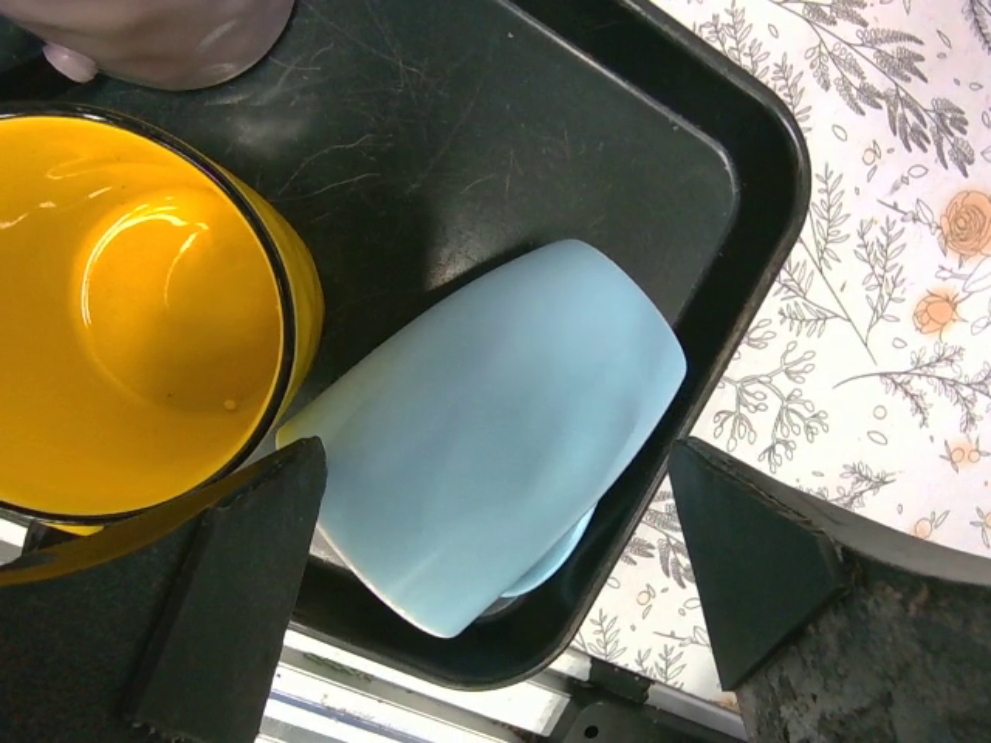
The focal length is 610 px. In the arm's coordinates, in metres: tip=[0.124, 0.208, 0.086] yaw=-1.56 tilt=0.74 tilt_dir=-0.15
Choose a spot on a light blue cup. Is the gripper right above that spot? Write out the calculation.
Light blue cup: pixel (480, 432)
Where the gripper would land: (494, 447)
Gap right in the image: about -0.004 m
Gap up in the image: about 0.004 m
Image right, in the arm's axes = (cos(yaw), sin(yaw)) = (cos(-1.56), sin(-1.56)) = (0.011, -1.000)
Image up, in the arm's axes = (-sin(yaw), cos(yaw)) = (1.000, 0.011)
Move = gap right * image right + gap up * image up = -0.004 * (0.011, -1.000) + 0.004 * (1.000, 0.011) = (0.004, 0.004) m
Target = tip + move = (0.124, 0.208) + (0.004, 0.004) = (0.128, 0.212) m
Distance to move = sqrt(0.004^2 + 0.004^2) = 0.006 m
Lined up (within 0.02 m)? 0.006 < 0.02, so yes
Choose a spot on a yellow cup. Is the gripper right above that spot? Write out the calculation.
Yellow cup: pixel (163, 297)
Where the gripper would land: (494, 447)
Gap right in the image: about -0.103 m
Gap up in the image: about 0.038 m
Image right, in the arm's axes = (cos(yaw), sin(yaw)) = (cos(-1.56), sin(-1.56)) = (0.011, -1.000)
Image up, in the arm's axes = (-sin(yaw), cos(yaw)) = (1.000, 0.011)
Move = gap right * image right + gap up * image up = -0.103 * (0.011, -1.000) + 0.038 * (1.000, 0.011) = (0.037, 0.103) m
Target = tip + move = (0.124, 0.208) + (0.037, 0.103) = (0.161, 0.311) m
Distance to move = sqrt(0.037^2 + 0.103^2) = 0.109 m
Lined up (within 0.02 m)? 0.109 >= 0.02, so no
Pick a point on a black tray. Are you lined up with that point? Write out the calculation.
Black tray: pixel (431, 140)
Where the gripper would land: (494, 447)
Gap right in the image: about -0.013 m
Gap up in the image: about 0.092 m
Image right, in the arm's axes = (cos(yaw), sin(yaw)) = (cos(-1.56), sin(-1.56)) = (0.011, -1.000)
Image up, in the arm's axes = (-sin(yaw), cos(yaw)) = (1.000, 0.011)
Move = gap right * image right + gap up * image up = -0.013 * (0.011, -1.000) + 0.092 * (1.000, 0.011) = (0.092, 0.014) m
Target = tip + move = (0.124, 0.208) + (0.092, 0.014) = (0.216, 0.222) m
Distance to move = sqrt(0.092^2 + 0.014^2) = 0.093 m
Lined up (within 0.02 m)? 0.093 >= 0.02, so no
